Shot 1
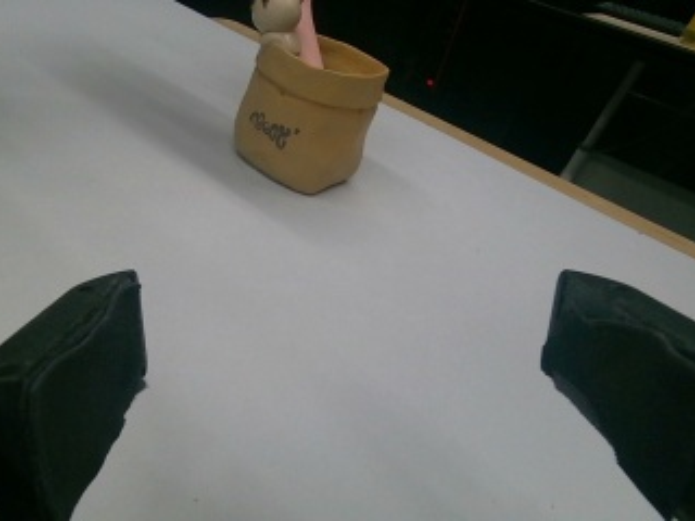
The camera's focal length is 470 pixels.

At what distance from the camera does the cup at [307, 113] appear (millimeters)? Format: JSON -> {"estimate_mm": 265}
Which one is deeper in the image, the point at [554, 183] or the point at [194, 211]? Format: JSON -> {"estimate": "point at [554, 183]"}
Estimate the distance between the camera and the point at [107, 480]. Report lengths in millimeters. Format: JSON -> {"estimate_mm": 133}
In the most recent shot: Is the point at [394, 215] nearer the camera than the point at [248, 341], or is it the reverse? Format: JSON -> {"estimate": "point at [248, 341]"}
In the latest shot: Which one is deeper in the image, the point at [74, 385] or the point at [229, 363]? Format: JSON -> {"estimate": "point at [229, 363]"}
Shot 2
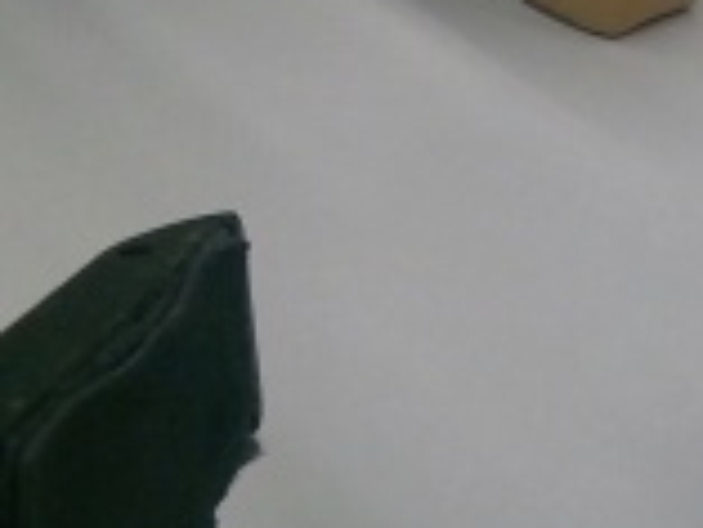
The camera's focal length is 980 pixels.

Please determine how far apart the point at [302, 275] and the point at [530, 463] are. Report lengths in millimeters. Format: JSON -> {"estimate_mm": 60}
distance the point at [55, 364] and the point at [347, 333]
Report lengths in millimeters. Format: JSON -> {"estimate_mm": 120}
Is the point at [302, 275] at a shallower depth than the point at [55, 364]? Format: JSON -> {"estimate": false}
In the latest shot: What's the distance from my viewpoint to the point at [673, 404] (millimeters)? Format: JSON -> {"estimate_mm": 181}
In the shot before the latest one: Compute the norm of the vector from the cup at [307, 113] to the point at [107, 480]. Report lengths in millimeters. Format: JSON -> {"estimate_mm": 204}
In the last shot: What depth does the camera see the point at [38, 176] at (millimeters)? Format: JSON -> {"estimate_mm": 218}
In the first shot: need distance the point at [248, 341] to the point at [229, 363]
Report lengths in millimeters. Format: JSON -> {"estimate_mm": 14}
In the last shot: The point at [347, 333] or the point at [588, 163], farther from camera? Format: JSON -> {"estimate": "point at [588, 163]"}
